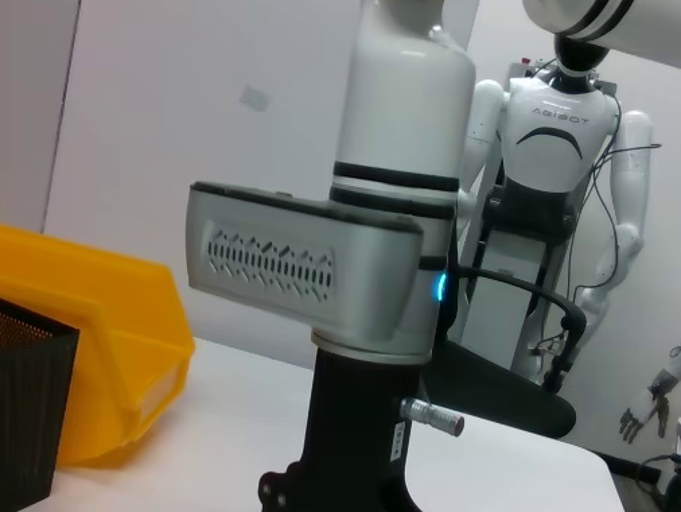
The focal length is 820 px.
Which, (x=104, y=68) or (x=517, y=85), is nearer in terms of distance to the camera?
(x=104, y=68)

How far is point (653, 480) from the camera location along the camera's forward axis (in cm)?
296.0

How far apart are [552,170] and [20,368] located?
212.8 centimetres

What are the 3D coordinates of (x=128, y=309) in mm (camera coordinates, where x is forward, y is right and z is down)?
(649, -168, 42)

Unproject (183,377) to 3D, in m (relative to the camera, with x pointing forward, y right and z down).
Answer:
(0.642, -0.123, 0.096)

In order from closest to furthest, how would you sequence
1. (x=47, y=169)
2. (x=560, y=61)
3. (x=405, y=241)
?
1. (x=405, y=241)
2. (x=47, y=169)
3. (x=560, y=61)

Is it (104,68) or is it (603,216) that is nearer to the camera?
(104,68)

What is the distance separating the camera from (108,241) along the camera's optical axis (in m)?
0.91

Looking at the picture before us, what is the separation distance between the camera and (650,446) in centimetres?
293.3

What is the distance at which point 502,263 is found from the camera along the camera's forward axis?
8.712ft

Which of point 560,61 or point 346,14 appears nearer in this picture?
point 346,14

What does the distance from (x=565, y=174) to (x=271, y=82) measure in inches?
66.72

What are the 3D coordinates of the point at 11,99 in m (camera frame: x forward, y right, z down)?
(0.837, -0.335, -0.160)

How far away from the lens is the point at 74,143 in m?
0.90

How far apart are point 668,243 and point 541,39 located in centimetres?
79.3

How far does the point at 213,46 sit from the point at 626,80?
2129 mm

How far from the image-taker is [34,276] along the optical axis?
652mm

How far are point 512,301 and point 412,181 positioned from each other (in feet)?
7.62

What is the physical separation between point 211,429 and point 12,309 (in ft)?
0.68

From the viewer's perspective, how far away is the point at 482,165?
2500 millimetres

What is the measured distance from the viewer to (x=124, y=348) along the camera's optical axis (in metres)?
0.65

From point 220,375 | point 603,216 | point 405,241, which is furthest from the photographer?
point 603,216

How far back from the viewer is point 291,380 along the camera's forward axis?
0.82 metres
